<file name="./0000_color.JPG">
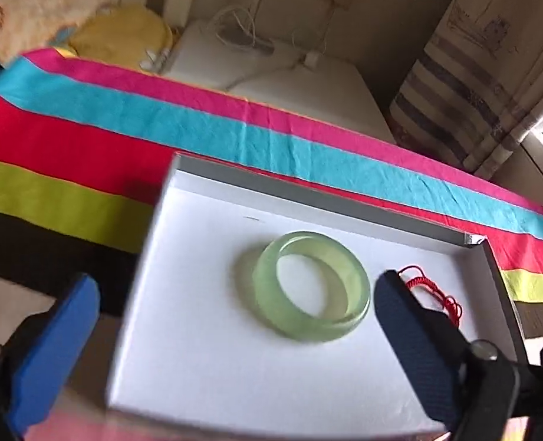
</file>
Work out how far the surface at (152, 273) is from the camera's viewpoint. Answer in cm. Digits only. 20.5
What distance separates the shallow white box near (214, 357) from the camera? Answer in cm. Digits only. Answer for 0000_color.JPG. 18.8
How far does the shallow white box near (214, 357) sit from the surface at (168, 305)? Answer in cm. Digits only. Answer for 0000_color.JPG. 4.0
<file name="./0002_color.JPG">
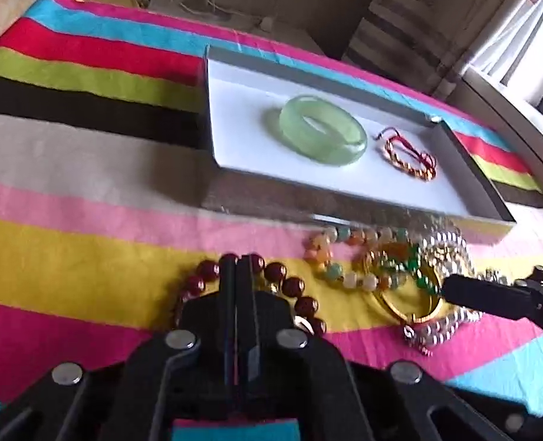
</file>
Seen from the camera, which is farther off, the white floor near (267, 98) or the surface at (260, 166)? white floor near (267, 98)
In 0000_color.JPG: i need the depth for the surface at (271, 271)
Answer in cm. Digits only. 21.8
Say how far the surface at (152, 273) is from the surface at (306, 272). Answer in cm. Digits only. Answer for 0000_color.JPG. 10.3
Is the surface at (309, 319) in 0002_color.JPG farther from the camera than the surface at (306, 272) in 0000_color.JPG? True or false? false
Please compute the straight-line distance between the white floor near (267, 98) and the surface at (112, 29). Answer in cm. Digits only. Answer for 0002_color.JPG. 18.6
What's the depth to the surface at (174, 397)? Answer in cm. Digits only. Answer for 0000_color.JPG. 16.5
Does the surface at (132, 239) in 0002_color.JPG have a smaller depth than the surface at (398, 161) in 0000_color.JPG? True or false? true
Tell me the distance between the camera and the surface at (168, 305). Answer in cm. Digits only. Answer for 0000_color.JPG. 19.7
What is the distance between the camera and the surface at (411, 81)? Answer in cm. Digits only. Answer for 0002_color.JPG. 86.7
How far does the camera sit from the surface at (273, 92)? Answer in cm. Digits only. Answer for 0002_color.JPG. 33.0
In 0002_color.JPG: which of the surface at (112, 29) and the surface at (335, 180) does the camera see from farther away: surface at (112, 29)
